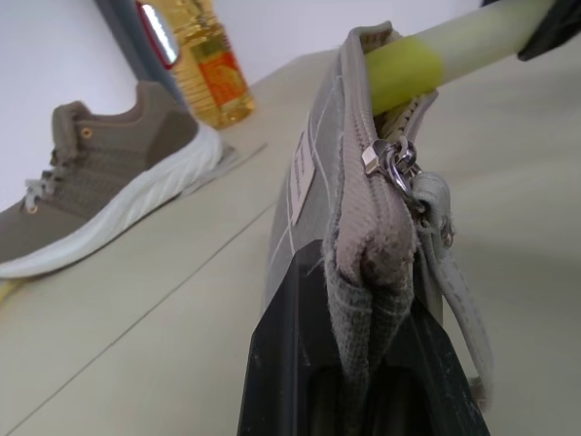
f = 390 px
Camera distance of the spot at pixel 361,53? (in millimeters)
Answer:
119 millimeters
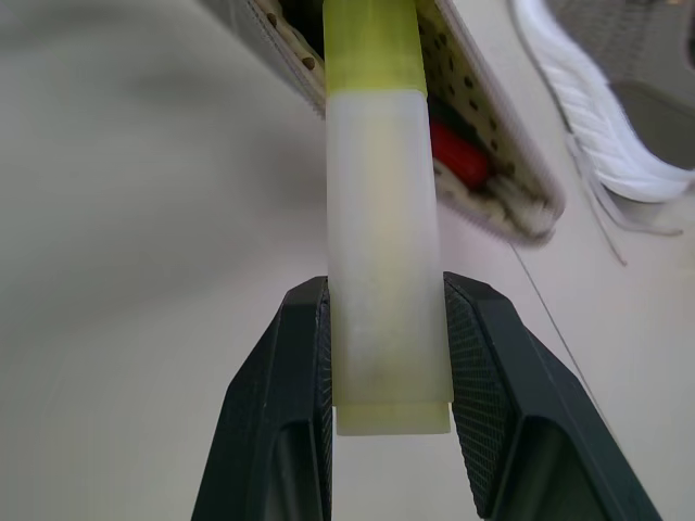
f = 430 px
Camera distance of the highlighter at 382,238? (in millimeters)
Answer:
90 millimeters
